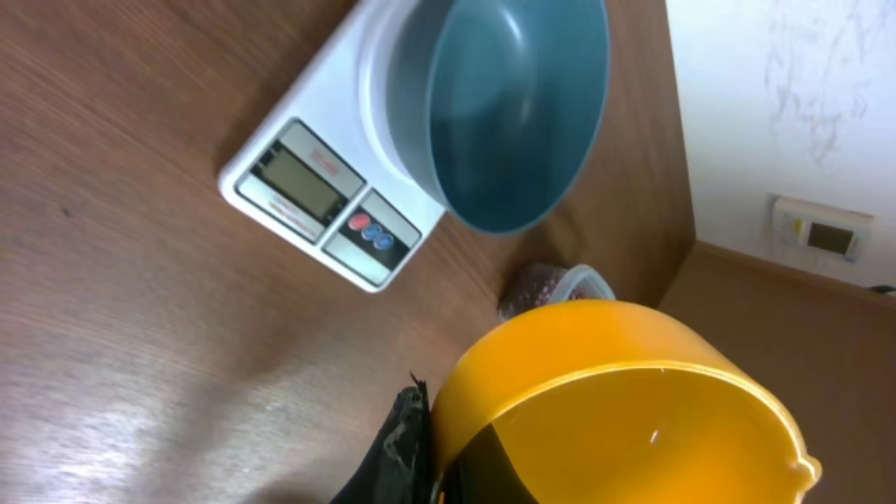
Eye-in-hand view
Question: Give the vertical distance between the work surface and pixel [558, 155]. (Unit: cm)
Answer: Its height is 8.7 centimetres.

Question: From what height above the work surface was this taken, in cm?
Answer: The camera is at 27.6 centimetres.

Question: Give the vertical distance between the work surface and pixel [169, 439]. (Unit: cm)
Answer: Its height is 0.0 centimetres.

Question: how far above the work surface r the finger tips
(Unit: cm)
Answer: The tips are 22.6 centimetres up.

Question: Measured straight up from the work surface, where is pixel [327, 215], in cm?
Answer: Its height is 1.8 centimetres.

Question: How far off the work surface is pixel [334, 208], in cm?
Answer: Its height is 1.9 centimetres.

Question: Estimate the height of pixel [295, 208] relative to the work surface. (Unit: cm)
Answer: It's 1.7 centimetres up.

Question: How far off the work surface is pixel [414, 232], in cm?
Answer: It's 2.2 centimetres up.

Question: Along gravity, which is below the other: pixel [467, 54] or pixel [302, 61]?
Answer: It's pixel [302, 61].

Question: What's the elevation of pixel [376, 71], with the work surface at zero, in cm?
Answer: Its height is 4.1 centimetres.

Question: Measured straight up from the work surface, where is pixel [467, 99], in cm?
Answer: It's 3.8 centimetres up.

